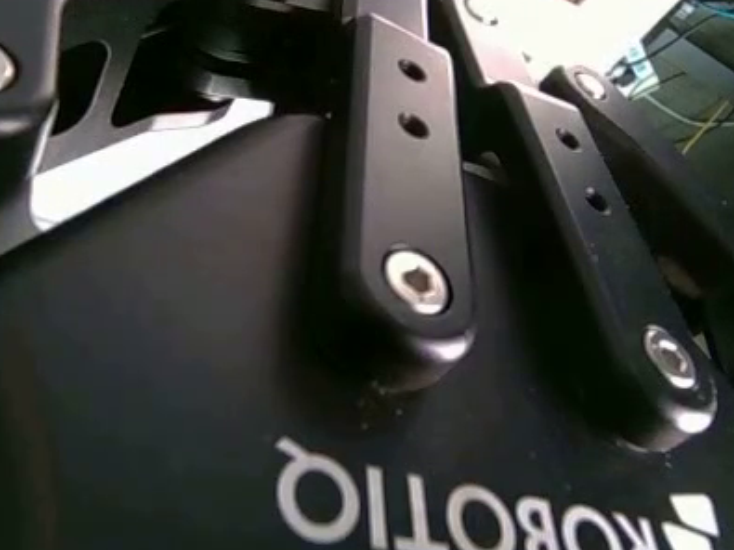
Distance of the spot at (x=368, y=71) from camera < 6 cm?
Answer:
no
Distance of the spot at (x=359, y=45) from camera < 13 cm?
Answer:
yes
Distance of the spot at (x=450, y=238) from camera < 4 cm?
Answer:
no
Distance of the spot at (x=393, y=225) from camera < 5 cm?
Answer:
no
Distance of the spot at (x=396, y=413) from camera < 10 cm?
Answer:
yes
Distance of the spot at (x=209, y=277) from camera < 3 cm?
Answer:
no
